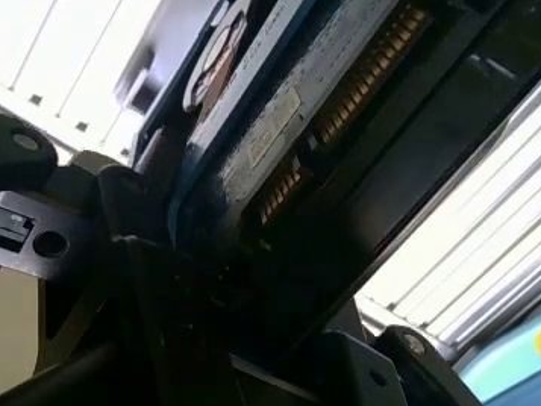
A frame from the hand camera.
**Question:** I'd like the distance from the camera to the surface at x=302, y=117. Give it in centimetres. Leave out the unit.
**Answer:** 10.0

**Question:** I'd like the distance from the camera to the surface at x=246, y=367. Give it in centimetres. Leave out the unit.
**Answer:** 9.6

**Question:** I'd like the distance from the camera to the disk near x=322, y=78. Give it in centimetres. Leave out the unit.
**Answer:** 10.1

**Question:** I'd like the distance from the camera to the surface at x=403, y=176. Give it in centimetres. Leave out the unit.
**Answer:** 9.4

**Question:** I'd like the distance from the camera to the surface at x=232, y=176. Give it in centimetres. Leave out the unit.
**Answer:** 11.4

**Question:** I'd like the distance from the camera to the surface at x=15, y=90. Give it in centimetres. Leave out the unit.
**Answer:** 44.1

